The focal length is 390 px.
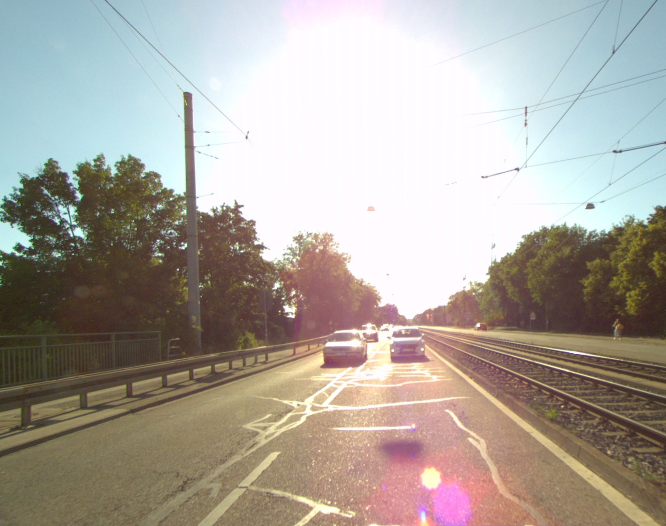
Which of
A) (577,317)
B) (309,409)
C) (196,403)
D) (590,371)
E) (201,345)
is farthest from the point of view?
(577,317)

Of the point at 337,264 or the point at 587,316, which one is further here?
the point at 337,264

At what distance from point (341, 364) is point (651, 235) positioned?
31851 mm

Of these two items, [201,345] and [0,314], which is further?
[201,345]

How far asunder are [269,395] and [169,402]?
2.22 meters

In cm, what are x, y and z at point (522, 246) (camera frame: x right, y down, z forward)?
(3407, -301, 6707)

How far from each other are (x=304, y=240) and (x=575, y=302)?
41336mm

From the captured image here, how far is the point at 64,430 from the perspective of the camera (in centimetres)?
708

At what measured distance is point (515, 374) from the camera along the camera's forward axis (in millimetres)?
12467

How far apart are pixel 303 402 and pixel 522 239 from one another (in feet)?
234

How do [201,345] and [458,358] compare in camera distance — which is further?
[201,345]

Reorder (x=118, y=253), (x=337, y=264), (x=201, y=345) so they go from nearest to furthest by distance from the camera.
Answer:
(x=201, y=345) → (x=118, y=253) → (x=337, y=264)

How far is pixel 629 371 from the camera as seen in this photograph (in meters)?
11.2

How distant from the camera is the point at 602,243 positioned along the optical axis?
50.7m

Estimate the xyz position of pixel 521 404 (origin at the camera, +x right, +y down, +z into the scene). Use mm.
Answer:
(4093, 3023, 7644)

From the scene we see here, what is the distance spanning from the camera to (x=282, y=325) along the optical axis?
3832 centimetres

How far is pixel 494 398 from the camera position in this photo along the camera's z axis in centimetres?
807

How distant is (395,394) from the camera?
33.5ft

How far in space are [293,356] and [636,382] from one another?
53.0 feet

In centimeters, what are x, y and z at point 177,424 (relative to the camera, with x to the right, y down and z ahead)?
(-279, 298, 740)

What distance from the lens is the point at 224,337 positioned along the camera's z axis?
74.9ft

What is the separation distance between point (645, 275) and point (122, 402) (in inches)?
1594

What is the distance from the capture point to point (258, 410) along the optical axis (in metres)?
8.28
